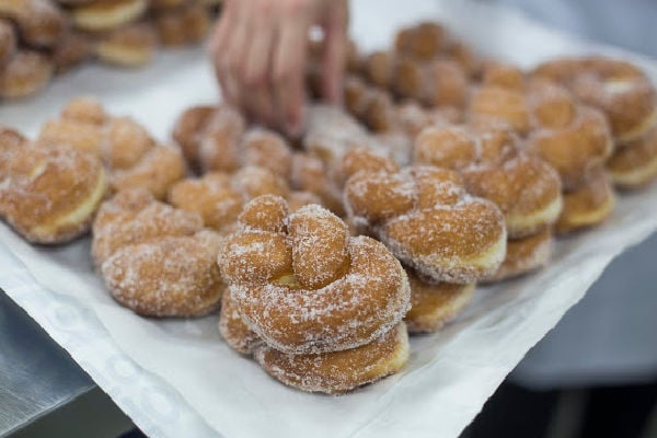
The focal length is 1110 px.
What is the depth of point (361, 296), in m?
0.543
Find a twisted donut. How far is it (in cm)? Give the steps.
Location: (311, 279)
Edge pixels: (226, 242), (401, 319)
Size in pixels = √((401 − 226)² + (319 − 242)²) = 191 px
Physical size ≈ 9.5 cm
Distance = focal length × physical size ÷ size in pixels = 1110 × 9.5 ÷ 191 = 55.2 cm
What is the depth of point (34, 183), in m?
0.624
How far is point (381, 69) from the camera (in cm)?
78.9
